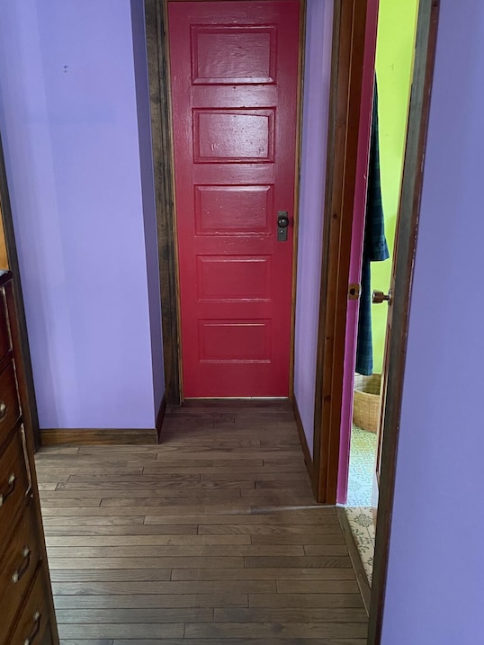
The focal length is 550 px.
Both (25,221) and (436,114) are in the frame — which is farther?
(25,221)

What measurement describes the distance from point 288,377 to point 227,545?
1307 mm

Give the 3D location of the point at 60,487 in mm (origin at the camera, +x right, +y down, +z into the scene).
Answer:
(-825, 749, 2485)

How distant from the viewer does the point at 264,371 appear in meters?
3.26

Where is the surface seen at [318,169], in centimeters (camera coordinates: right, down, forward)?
(32, -65, 237)

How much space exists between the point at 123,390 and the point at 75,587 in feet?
3.44

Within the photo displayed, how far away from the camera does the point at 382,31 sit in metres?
2.87

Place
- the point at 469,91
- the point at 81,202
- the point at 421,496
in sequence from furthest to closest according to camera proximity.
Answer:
the point at 81,202 → the point at 421,496 → the point at 469,91

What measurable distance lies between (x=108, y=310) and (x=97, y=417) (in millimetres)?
577

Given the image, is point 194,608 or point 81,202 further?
point 81,202

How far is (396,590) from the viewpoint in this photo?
4.36 ft

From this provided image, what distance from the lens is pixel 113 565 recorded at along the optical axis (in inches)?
79.7

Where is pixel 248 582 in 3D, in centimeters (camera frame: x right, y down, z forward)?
(2, 92, 195)

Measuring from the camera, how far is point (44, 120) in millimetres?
2432

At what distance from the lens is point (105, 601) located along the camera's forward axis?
1.87 meters

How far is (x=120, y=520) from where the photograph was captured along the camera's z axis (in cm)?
227

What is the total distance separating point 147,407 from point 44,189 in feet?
3.84

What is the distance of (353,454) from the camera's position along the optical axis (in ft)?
9.04

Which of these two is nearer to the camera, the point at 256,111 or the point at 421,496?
the point at 421,496

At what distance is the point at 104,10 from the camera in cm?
233

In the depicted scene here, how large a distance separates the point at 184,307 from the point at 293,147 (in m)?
1.04

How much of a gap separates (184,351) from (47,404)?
82 cm

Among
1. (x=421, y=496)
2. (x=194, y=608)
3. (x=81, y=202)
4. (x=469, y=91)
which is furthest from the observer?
(x=81, y=202)
